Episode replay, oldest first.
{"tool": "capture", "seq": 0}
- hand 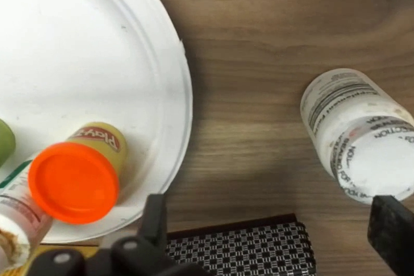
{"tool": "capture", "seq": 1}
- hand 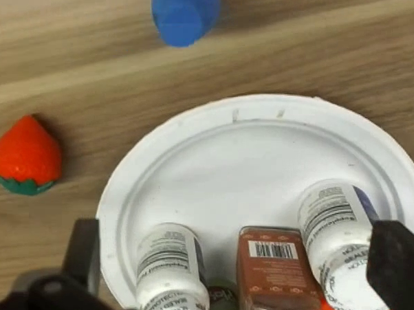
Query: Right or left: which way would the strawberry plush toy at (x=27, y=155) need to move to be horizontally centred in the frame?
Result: right
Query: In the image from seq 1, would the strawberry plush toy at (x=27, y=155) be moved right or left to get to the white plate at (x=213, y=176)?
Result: right
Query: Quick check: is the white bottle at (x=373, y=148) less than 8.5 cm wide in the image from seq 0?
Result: Yes.
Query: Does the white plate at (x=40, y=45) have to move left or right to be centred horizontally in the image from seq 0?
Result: right
